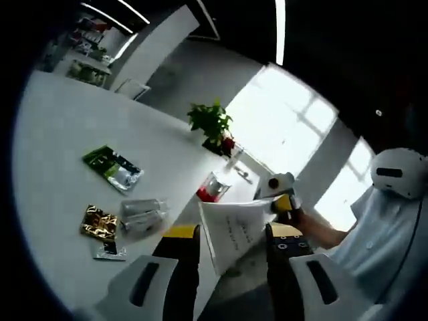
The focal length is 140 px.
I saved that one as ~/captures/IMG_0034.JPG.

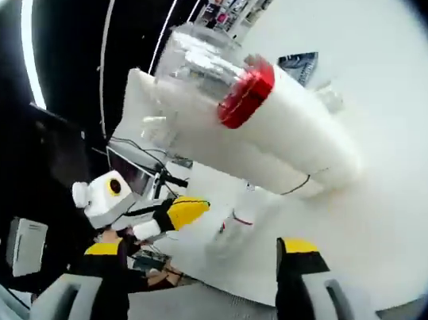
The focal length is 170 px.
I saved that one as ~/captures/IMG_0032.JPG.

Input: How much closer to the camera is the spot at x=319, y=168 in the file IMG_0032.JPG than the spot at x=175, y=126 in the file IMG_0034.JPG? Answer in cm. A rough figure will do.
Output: 102 centimeters
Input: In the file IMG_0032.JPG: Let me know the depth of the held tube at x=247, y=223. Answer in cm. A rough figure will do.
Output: ~23 centimeters
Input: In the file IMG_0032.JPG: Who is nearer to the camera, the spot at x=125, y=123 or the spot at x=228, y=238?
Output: The spot at x=125, y=123
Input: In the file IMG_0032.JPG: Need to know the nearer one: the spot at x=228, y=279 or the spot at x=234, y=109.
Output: The spot at x=234, y=109
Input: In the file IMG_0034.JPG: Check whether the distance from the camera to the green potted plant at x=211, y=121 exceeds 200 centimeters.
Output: No
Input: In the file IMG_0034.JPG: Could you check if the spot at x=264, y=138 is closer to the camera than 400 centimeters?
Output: Yes
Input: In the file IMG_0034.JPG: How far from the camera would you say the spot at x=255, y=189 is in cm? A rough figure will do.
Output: ~111 centimeters
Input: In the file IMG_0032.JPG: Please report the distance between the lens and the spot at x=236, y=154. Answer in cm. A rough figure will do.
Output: ~11 centimeters
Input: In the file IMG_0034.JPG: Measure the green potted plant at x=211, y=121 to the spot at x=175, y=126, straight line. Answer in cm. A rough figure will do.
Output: ~35 centimeters
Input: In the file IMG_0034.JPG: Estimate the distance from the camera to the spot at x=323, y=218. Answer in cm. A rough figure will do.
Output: ~211 centimeters
